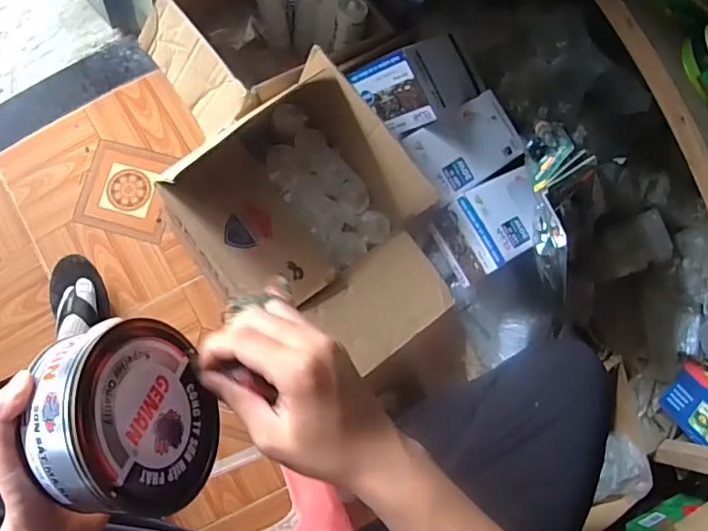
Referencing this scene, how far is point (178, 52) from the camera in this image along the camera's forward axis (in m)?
0.82

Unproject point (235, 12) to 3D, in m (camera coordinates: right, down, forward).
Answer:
(-0.170, -0.443, 0.896)

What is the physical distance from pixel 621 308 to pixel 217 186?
655 mm

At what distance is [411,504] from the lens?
0.30 m

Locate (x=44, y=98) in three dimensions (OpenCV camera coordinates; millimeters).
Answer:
(-554, -346, 929)

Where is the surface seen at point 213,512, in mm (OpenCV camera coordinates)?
(-228, 422, 878)

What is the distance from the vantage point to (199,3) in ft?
2.73

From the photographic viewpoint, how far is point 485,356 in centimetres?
81.4

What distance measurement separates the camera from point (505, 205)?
743 mm

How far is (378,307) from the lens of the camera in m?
0.75

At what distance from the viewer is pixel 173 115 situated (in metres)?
0.98

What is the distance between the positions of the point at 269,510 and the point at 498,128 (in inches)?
27.71

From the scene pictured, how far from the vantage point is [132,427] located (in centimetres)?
27.1

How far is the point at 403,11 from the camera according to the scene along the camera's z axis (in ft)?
2.83
